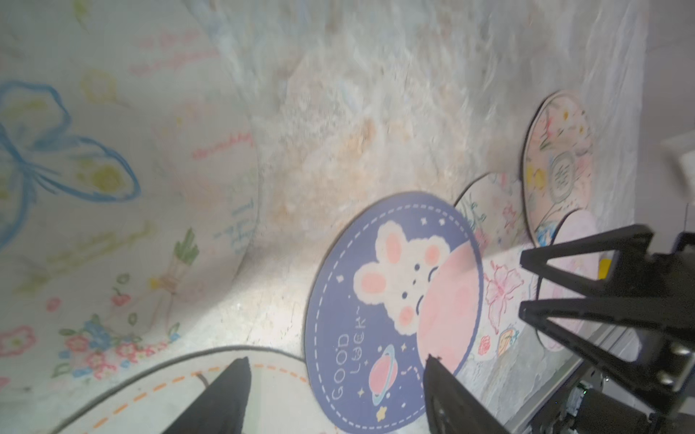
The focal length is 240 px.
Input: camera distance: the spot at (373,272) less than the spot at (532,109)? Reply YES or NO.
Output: YES.
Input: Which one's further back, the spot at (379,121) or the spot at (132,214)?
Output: The spot at (379,121).
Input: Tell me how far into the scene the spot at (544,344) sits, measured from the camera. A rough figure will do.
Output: 30 centimetres.
